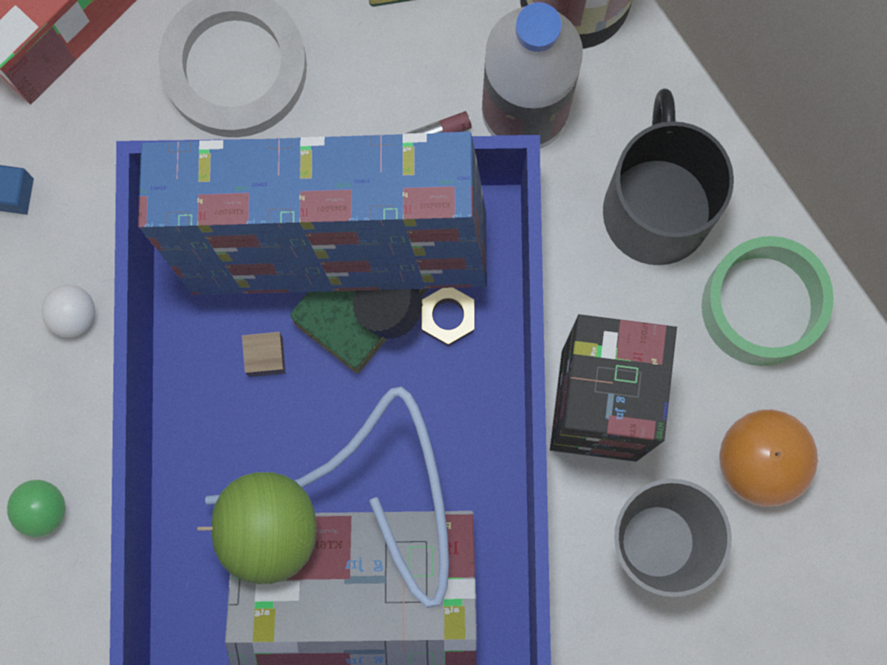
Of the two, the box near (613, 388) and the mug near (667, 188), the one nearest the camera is the box.
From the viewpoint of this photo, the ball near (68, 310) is 137 centimeters away.
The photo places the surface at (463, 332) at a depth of 138 centimeters.
